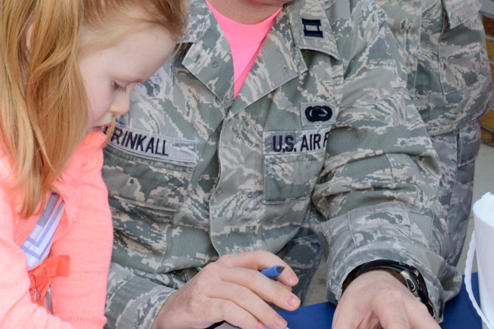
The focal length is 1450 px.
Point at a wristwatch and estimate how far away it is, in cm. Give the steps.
Location: (404, 274)
Opposite edges: (360, 264), (434, 305)
Apparent size = sqrt((434 - 360)**2 + (305 - 264)**2) = 85 px
Real size ~ 8.3 cm
Depth = focal length * real size / apparent size = 1450 * 8.3 / 85 = 141.6 cm
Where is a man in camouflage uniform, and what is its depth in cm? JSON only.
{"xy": [288, 97], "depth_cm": 156.1}
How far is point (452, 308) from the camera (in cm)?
147.3
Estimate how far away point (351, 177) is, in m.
1.542
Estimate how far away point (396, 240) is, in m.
1.461
